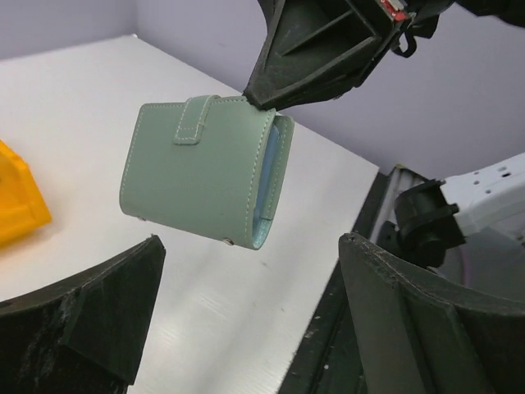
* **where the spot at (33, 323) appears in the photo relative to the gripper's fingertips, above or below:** Below
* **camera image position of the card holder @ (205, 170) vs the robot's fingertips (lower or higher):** Higher
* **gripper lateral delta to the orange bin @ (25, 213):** Left: 25.5 cm
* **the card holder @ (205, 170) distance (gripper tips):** 4.6 cm
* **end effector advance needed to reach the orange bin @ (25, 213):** 13.1 cm
